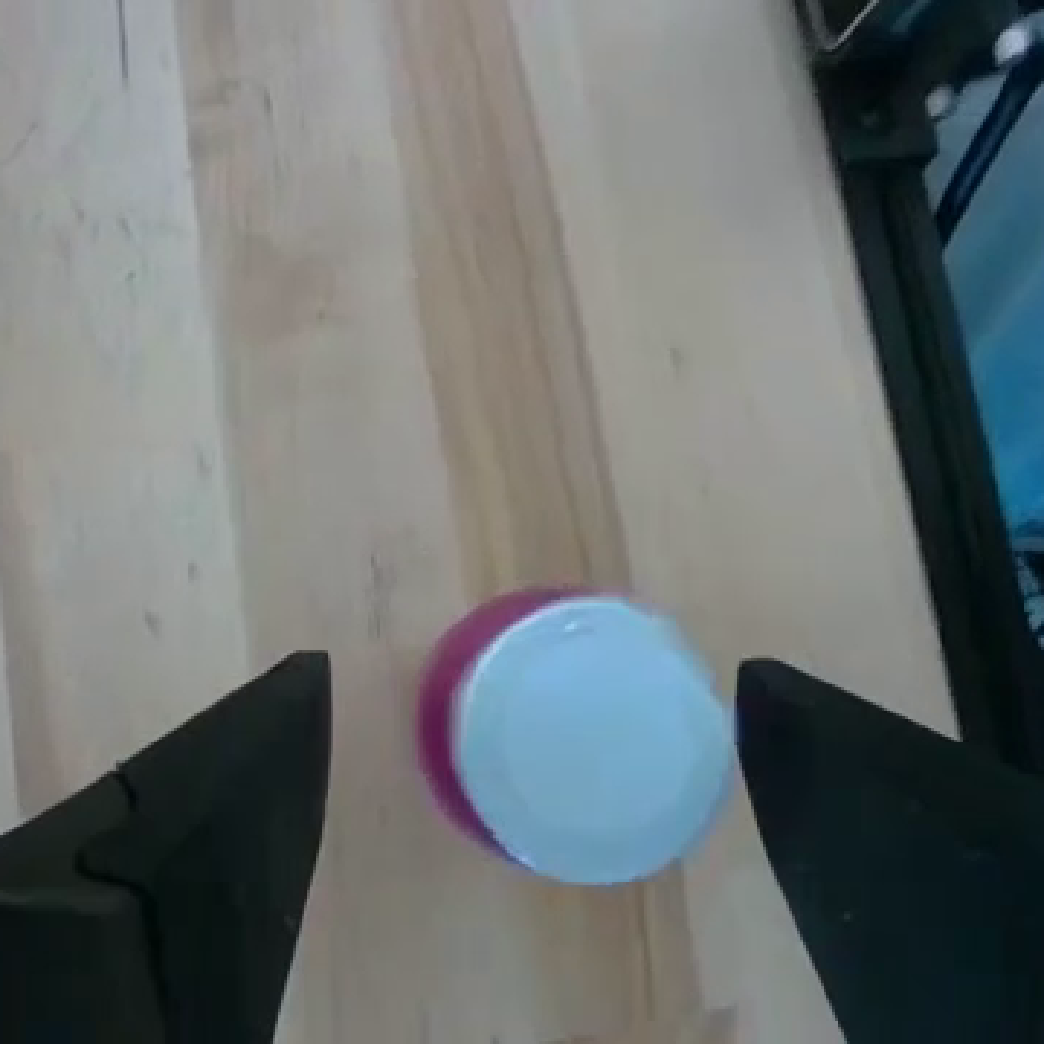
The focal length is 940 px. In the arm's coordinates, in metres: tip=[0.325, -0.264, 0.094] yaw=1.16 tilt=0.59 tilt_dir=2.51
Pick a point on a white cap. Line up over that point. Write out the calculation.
White cap: pixel (595, 740)
Going straight down, the gripper lands at: (538, 694)
Error right in the picture ~ 0.001 m
Error up in the picture ~ -0.006 m
Picture right, in the arm's axes = (cos(yaw), sin(yaw)) = (cos(1.16), sin(1.16)) = (0.399, 0.917)
Picture up, in the arm's axes = (-sin(yaw), cos(yaw)) = (-0.917, 0.399)
Move = error right * picture right + error up * picture up = 0.001 * (0.399, 0.917) + (-0.006) * (-0.917, 0.399) = (0.006, -0.001) m
New position = tip + move = (0.325, -0.264) + (0.006, -0.001) = (0.331, -0.265) m
Distance to move = sqrt(0.006**2 + (-0.001)**2) = 0.006 m
Lined up already (within 0.02 m)? 0.006 < 0.02, so yes
